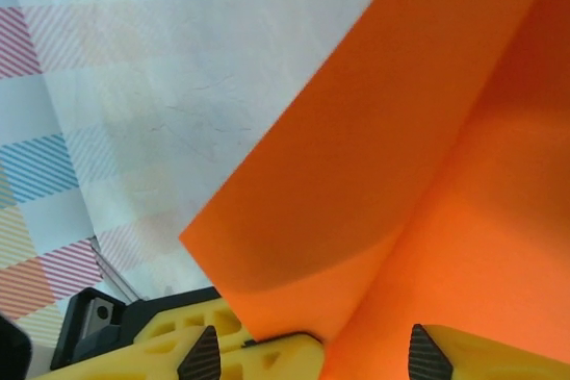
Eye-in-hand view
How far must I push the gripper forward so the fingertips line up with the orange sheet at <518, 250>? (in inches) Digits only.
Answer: 1
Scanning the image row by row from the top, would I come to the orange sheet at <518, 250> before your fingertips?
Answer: yes
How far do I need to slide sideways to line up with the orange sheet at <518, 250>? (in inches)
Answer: right 2
